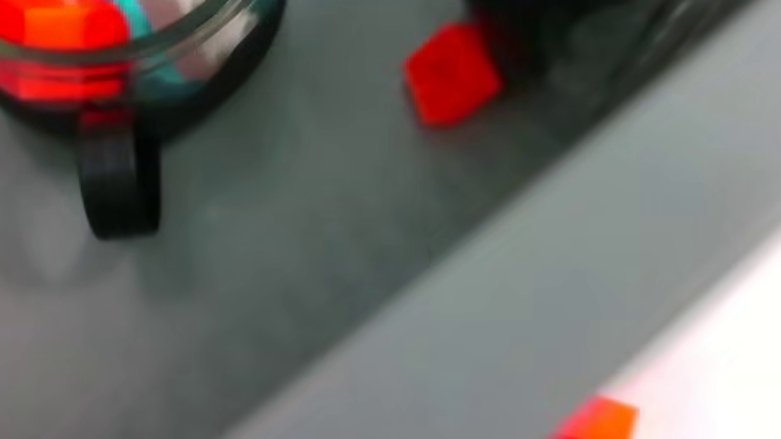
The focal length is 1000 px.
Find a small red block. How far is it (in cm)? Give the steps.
Location: (452, 78)
Edge pixels: (433, 36), (468, 115)
Size in pixels = √((468 − 433)² + (115 − 36)²) = 86 px
Actual size ≈ 1.9 cm
Distance = focal length × actual size / size in pixels = 1000 × 1.9 / 86 = 22.1 cm
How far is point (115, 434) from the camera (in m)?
0.199
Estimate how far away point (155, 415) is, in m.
0.200
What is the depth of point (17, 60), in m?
0.170
